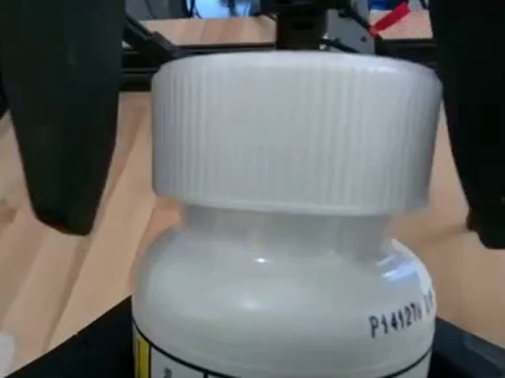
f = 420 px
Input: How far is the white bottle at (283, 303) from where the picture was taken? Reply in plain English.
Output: From the lens, the white bottle at (283, 303) is about 2.2 in away.
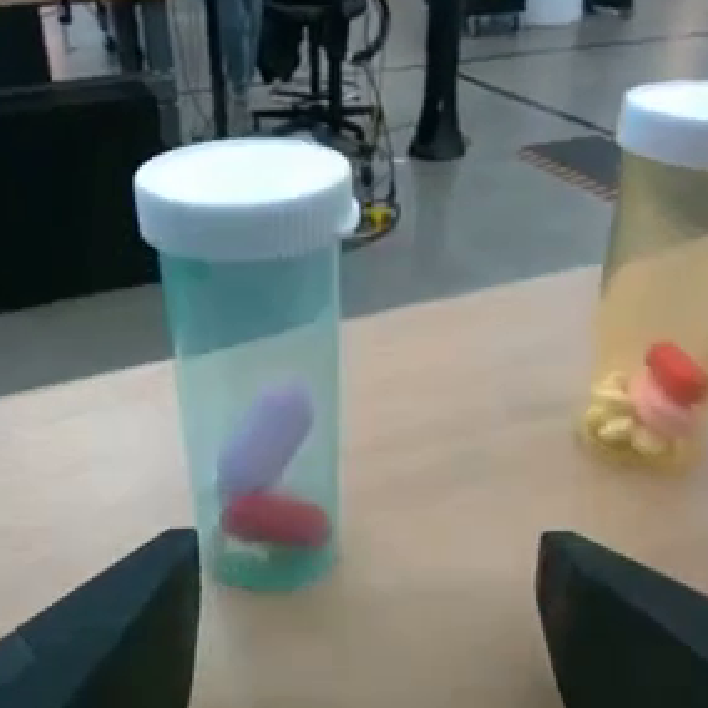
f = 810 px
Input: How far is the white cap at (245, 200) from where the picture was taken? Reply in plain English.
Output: From the lens, the white cap at (245, 200) is about 3.8 in away.
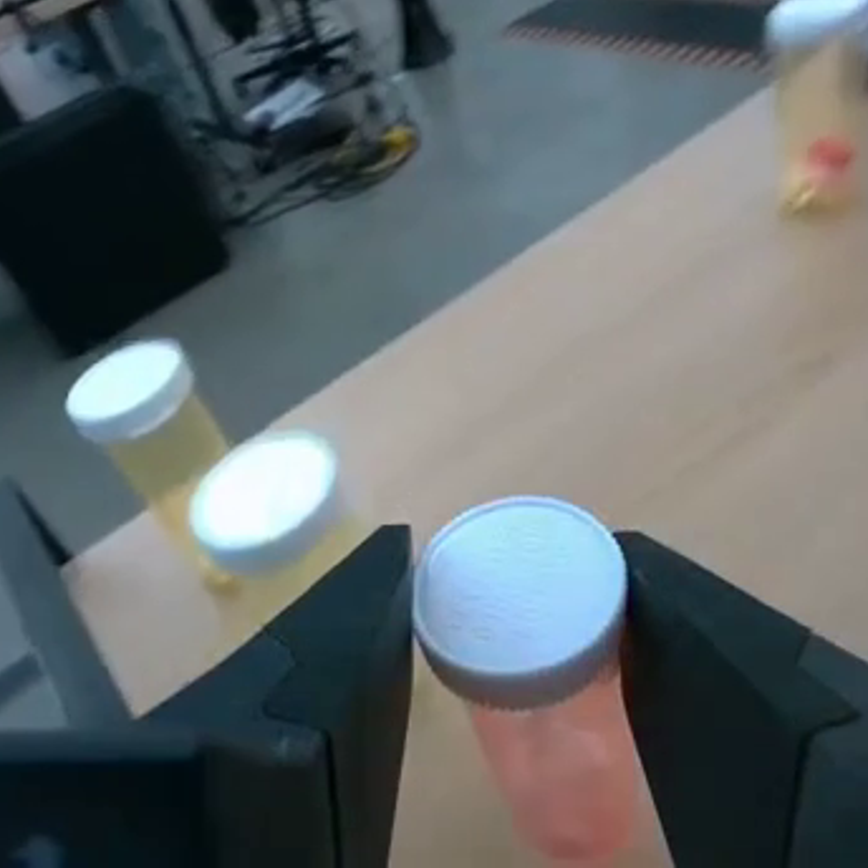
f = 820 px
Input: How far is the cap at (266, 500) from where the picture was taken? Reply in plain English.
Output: From the lens, the cap at (266, 500) is about 5.3 in away.
